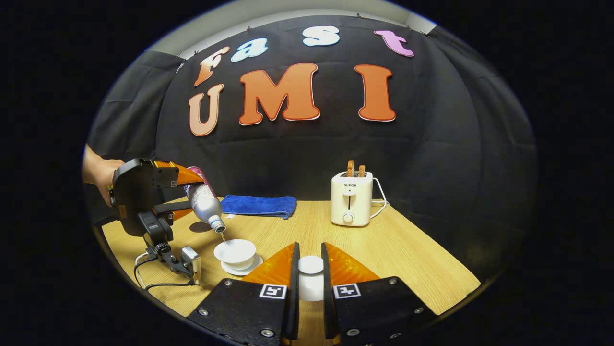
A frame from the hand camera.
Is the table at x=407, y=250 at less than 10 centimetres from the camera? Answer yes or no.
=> No
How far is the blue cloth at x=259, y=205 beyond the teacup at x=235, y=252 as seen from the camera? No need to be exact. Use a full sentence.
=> Subtracting the depth of the teacup at x=235, y=252 from that of the blue cloth at x=259, y=205 gives 38 centimetres.
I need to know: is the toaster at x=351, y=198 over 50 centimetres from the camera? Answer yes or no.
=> No
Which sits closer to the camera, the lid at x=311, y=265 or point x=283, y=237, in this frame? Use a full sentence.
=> Comparing the lid at x=311, y=265 with point x=283, y=237, the nearer to the camera is the lid at x=311, y=265.
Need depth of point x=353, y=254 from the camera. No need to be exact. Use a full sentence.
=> The estimated depth of point x=353, y=254 from the camera is 28 centimetres.
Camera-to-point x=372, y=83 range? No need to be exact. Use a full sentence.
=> In this image, the depth of point x=372, y=83 is roughly 45 centimetres.
